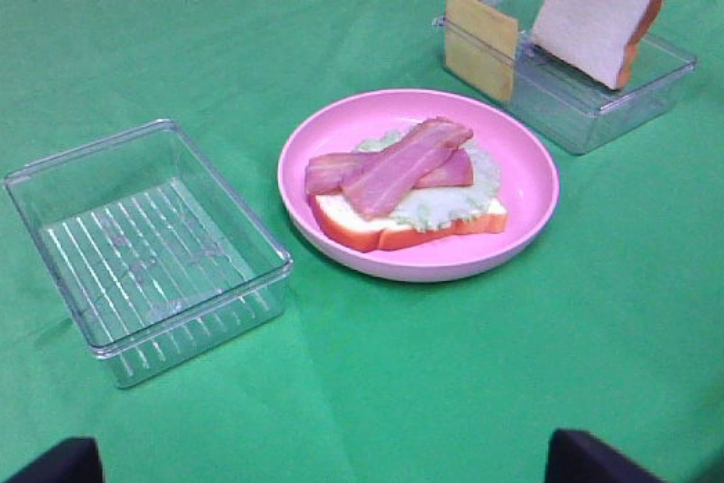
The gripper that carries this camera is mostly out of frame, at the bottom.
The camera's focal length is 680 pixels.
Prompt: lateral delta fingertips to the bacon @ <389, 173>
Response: Should be 57 millimeters right.

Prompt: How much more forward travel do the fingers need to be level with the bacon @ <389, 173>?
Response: 412 millimeters more.

